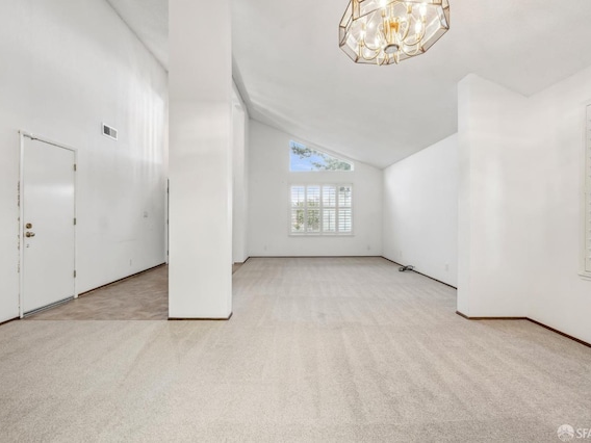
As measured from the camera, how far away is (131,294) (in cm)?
443

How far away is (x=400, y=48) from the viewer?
192cm

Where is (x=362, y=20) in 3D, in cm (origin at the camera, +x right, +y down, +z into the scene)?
(44, -132, 194)

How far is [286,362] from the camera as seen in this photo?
7.66ft

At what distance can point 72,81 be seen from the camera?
4115 millimetres

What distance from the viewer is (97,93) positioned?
184 inches

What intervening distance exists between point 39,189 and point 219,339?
2.93 meters

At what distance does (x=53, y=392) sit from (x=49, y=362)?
56cm

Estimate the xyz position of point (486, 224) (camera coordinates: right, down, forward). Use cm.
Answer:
(215, 3, 333)

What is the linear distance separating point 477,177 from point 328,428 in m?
3.01

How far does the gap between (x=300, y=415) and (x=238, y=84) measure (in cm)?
684

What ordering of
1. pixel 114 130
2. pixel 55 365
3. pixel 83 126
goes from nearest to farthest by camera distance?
pixel 55 365 → pixel 83 126 → pixel 114 130

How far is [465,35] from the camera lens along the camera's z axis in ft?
9.38

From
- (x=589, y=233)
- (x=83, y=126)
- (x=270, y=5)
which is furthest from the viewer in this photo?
(x=83, y=126)

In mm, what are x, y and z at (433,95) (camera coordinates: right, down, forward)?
(1860, -1705, 3999)

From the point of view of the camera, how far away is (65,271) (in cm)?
403

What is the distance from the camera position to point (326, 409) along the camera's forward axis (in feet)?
5.74

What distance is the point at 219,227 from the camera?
11.0 ft

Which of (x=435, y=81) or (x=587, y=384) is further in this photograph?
(x=435, y=81)

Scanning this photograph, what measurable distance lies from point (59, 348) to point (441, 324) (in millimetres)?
3679

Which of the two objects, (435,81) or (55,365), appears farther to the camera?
(435,81)

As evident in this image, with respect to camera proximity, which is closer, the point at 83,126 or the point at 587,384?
the point at 587,384

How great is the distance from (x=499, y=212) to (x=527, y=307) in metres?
1.11
